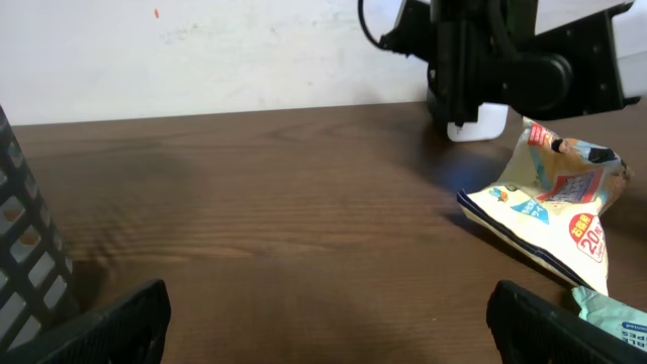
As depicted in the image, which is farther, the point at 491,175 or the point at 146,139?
the point at 146,139

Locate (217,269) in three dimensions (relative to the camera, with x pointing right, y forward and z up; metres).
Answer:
(-0.099, 0.299, -0.079)

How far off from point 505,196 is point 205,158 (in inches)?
14.84

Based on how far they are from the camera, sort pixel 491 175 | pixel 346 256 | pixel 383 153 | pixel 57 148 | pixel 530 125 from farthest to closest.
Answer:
pixel 57 148 → pixel 383 153 → pixel 491 175 → pixel 530 125 → pixel 346 256

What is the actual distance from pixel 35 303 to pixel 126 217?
0.539 ft

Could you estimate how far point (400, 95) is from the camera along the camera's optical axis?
1.962ft

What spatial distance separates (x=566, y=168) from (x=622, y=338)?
182 mm

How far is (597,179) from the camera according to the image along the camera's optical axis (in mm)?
312

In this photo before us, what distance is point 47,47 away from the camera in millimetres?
497

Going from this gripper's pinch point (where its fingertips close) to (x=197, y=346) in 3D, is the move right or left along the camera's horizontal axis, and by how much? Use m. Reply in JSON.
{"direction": "left", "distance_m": 0.094}

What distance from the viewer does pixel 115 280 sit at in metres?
0.291

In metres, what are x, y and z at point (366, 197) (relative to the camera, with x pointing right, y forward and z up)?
(0.047, 0.381, -0.017)

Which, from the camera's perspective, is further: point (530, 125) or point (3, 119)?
point (530, 125)

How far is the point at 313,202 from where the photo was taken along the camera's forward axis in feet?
1.233

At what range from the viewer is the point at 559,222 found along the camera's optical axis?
0.949 ft

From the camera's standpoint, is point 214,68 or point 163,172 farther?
point 214,68

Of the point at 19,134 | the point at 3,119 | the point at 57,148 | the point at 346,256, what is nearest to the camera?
the point at 3,119

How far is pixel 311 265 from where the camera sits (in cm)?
30.2

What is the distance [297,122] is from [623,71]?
0.421m

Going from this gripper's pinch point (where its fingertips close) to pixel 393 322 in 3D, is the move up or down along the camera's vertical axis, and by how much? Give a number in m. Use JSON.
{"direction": "down", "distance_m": 0.074}

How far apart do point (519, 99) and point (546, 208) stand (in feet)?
0.469

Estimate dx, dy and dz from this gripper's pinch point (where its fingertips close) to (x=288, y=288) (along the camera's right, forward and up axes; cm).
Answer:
(-3.1, 18.6, -5.7)

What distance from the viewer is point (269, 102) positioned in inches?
22.90

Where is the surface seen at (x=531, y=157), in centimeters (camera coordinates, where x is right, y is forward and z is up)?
(22.3, 35.4, 2.8)

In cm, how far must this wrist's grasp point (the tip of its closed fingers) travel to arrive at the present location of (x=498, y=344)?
5.1

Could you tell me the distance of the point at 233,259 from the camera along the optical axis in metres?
0.309

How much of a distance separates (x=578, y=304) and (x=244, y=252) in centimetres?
27.7
